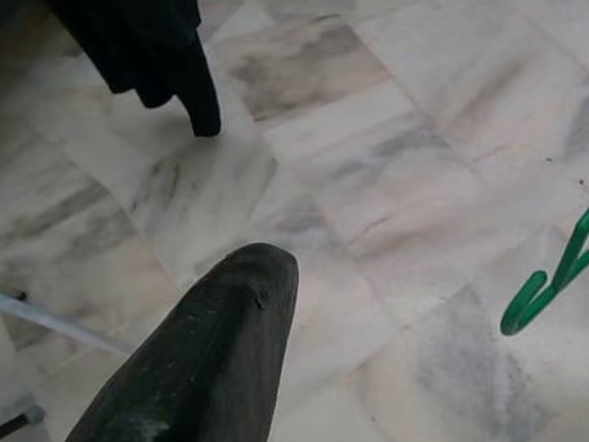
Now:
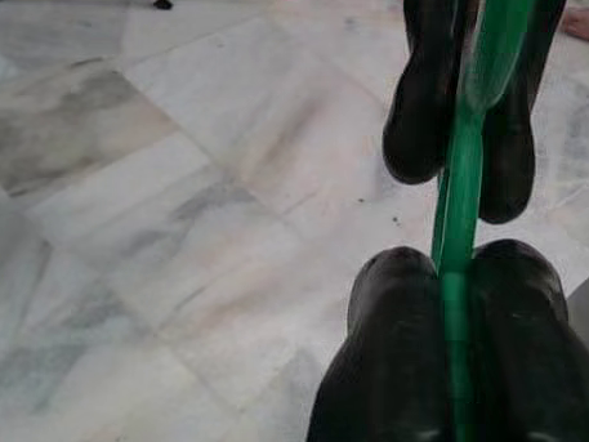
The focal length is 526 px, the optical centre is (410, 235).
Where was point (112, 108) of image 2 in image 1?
[340, 56]
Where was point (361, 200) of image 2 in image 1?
[549, 159]
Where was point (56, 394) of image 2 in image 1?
hidden
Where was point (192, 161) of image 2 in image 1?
[399, 107]
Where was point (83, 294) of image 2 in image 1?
[294, 205]
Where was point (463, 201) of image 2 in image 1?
moved
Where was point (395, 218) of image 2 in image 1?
[581, 180]
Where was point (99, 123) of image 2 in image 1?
[328, 67]
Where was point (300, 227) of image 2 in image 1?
[486, 176]
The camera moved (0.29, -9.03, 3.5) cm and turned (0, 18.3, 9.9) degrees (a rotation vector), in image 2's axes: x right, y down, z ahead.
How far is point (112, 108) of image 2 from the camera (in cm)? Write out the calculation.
In image 1: (340, 56)
Lens distortion: small
Without the rotation = (340, 56) rotated by (0, -18.3, -9.9) degrees = (121, 68)
Disparity in y = 68 - 108 = -40 px
Pixels from centre = 68 - 235 = -167 px
Depth = (focal length × move down - pixels from centre × move ahead) / disparity = (526 × (-9.03) - (-167) × 3.5) / (-40) = (-4749.78 - (-584.5)) / (-40) = -4165.28 / (-40) = 104.1 cm
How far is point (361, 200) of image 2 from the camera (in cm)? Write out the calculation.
In image 1: (549, 159)
Lens distortion: small
Without the rotation = (549, 159) rotated by (0, -18.3, -9.9) degrees = (364, 153)
Disparity in y = 153 - 200 = -47 px
Pixels from centre = 153 - 235 = -82 px
Depth = (focal length × move down - pixels from centre × move ahead) / disparity = (526 × (-9.03) - (-82) × 3.5) / (-47) = (-4749.78 - (-287)) / (-47) = -4462.78 / (-47) = 95.0 cm
